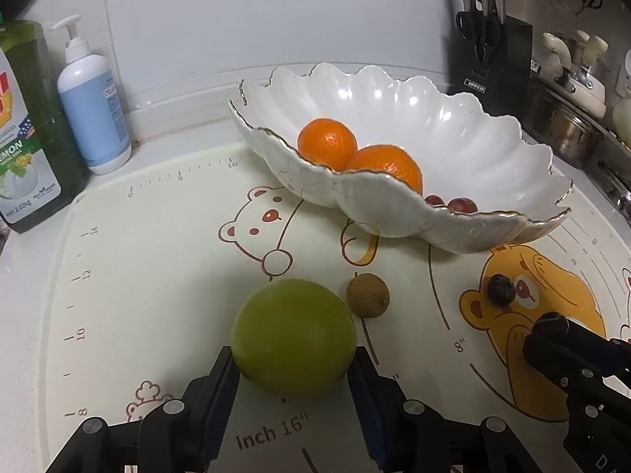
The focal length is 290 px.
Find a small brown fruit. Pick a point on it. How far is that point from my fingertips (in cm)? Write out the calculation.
Where the fingertips would meet: pixel (292, 354), depth ≈ 13.1 cm
Small brown fruit: pixel (368, 295), depth ≈ 13.7 cm
Forward = object depth - fingertip depth = 13.7 - 13.1 = 0.6 cm
Right of the fingertips ≈ 3.7 cm
Down from the fingertips ≈ -2.7 cm
Straight-line distance = √(forward² + right² + down²) = √(0.6² + 3.7² + (-2.7)²) = 4.6 cm
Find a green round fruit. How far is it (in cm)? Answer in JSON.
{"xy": [293, 336], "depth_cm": 9.0}
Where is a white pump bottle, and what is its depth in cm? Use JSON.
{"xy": [94, 112], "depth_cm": 19.3}
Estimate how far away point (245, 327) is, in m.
0.095
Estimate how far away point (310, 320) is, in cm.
9.2
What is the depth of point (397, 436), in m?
0.066
